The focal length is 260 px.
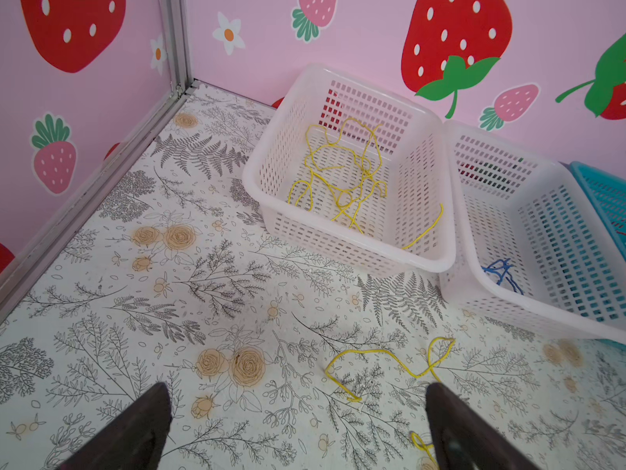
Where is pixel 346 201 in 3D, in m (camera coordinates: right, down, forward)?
(0.057, -0.053, 0.462)

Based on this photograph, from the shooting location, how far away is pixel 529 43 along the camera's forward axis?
47.4 cm

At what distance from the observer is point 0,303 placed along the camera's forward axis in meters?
0.269

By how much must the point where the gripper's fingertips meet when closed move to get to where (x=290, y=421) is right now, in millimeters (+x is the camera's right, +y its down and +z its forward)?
(-19, 128, 175)

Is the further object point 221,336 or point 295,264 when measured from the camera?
point 295,264

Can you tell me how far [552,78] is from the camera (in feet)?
1.651

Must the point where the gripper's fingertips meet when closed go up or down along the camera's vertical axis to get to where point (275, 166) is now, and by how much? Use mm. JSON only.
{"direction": "up", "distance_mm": 146}

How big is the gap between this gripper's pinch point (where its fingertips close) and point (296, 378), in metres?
0.222

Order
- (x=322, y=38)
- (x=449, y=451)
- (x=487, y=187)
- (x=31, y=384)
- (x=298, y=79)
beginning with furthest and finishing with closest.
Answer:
1. (x=487, y=187)
2. (x=322, y=38)
3. (x=298, y=79)
4. (x=31, y=384)
5. (x=449, y=451)

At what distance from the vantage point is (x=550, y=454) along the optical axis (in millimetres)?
326

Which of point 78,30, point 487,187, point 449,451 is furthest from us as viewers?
point 487,187

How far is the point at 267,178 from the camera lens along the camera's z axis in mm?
356

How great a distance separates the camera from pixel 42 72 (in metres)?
0.292

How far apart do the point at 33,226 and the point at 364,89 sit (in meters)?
0.547

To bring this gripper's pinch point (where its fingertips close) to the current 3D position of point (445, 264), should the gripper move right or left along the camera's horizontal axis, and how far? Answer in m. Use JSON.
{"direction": "right", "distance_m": 0.154}

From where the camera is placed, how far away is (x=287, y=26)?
49.6cm

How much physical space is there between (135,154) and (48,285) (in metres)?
0.215

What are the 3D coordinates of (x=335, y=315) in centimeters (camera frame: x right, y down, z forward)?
(2.9, 10.1, 34.7)

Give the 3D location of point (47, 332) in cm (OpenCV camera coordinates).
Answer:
(-26.9, 9.2, 24.8)

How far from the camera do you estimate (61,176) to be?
1.138 feet

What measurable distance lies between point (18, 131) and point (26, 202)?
7.8 cm

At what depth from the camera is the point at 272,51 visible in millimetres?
526

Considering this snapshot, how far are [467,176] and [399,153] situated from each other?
15.3 centimetres

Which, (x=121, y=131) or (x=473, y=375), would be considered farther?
(x=121, y=131)

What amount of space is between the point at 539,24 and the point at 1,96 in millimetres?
729

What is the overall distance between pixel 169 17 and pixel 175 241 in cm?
41.0

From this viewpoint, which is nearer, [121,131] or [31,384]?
[31,384]
